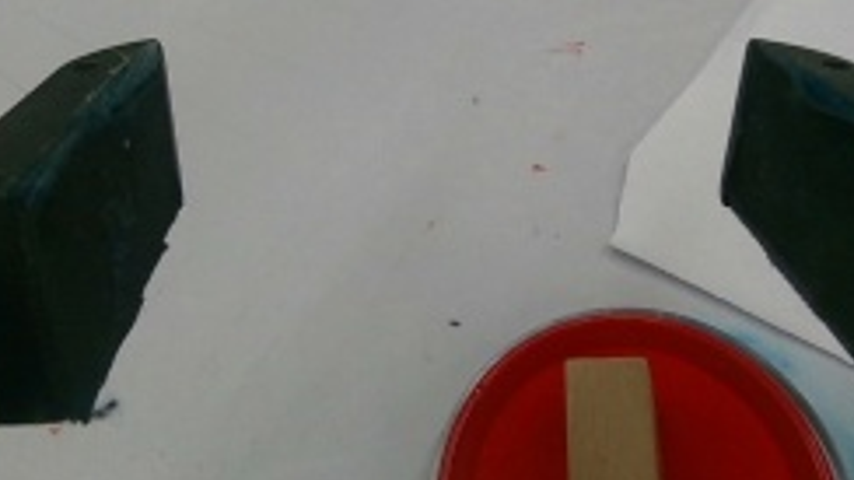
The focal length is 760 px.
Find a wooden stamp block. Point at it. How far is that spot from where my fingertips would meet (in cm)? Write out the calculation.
Where the fingertips would meet: at (446, 104), depth ≈ 10.8 cm
Wooden stamp block: at (614, 453), depth ≈ 13.0 cm
Ahead = object depth - fingertip depth = 13.0 - 10.8 = 2.2 cm
Right of the fingertips ≈ 3.0 cm
Down from the fingertips ≈ 5.9 cm
Distance = √(ahead² + right² + down²) = √(2.2² + 3.0² + 5.9²) = 7.0 cm
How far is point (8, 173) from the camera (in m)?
0.070
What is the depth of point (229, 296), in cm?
22.1
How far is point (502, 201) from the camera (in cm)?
21.0
